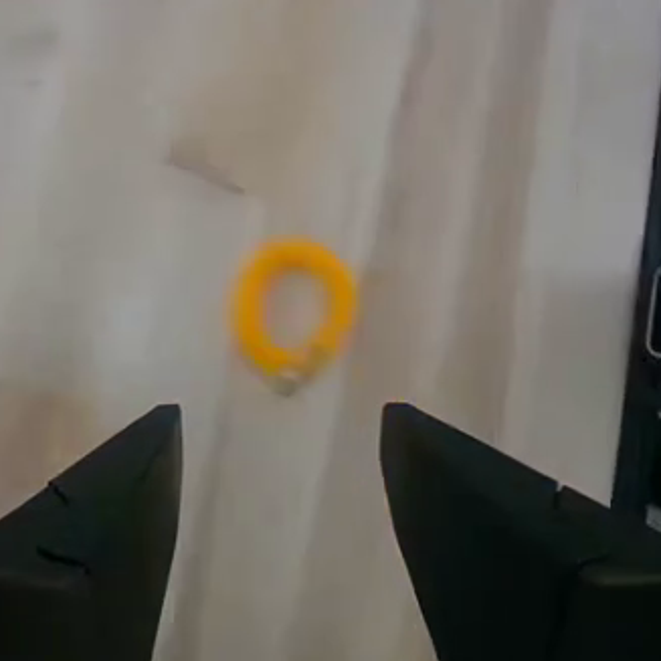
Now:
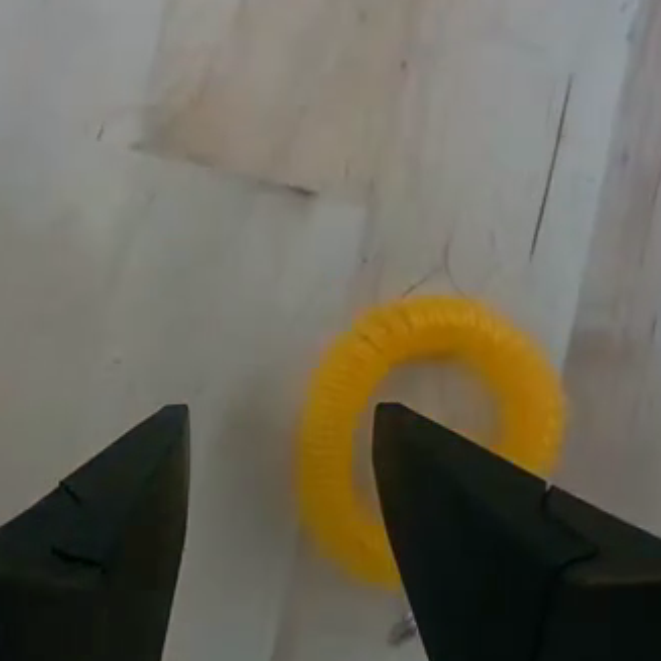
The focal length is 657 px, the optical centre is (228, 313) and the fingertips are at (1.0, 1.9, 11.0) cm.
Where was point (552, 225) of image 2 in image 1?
[357, 203]
